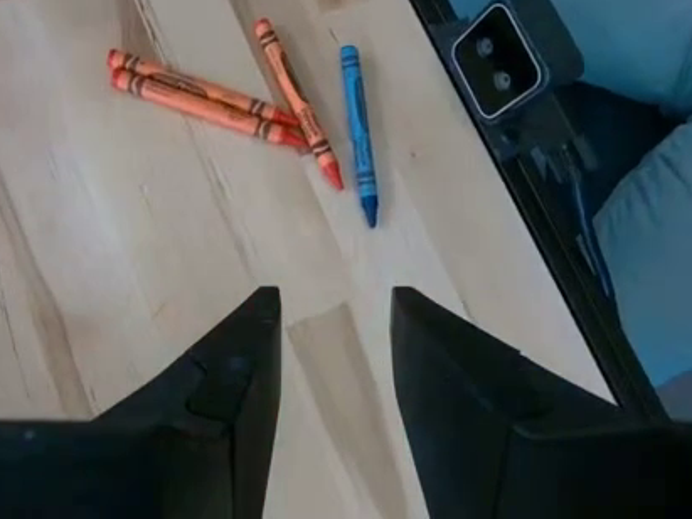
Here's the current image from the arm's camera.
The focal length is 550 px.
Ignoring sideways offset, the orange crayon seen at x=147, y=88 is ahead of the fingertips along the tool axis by 157 millimeters.
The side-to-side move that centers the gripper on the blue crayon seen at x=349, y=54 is 18 millimeters to the right.
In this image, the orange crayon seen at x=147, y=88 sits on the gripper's left.
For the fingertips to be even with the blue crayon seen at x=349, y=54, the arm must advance 186 millimeters.
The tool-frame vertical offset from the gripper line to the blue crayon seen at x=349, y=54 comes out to 40 millimeters up.
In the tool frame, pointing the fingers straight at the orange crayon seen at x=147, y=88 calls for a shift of 76 millimeters to the left and 27 millimeters up.
